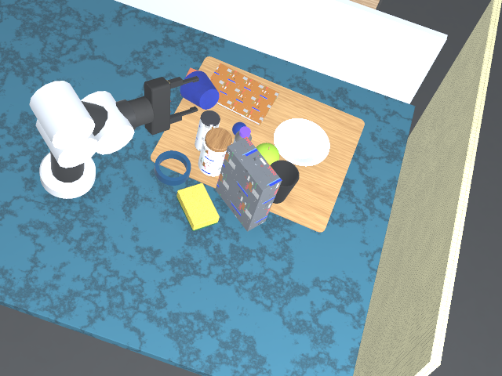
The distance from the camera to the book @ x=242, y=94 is 239 cm.
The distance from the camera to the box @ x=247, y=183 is 204 cm.
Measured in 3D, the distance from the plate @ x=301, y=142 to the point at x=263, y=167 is 35 cm.
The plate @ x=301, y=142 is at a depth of 234 cm.
